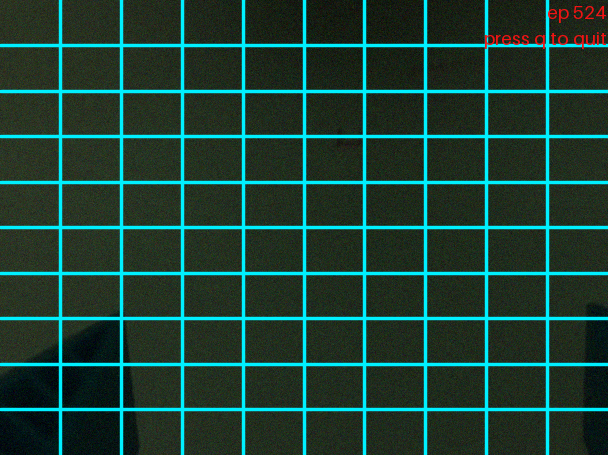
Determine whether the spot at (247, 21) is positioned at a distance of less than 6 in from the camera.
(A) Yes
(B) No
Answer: B
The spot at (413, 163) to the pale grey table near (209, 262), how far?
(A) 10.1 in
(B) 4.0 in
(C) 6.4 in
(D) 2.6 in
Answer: D
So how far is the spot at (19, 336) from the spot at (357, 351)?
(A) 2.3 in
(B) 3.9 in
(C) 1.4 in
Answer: B
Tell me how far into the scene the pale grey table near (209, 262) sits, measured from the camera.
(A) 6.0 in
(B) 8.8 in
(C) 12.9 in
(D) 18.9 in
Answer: C
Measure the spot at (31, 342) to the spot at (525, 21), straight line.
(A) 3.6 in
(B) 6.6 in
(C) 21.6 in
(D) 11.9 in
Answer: B
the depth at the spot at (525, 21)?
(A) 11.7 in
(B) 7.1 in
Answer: A
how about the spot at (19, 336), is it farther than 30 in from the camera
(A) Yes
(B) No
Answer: B
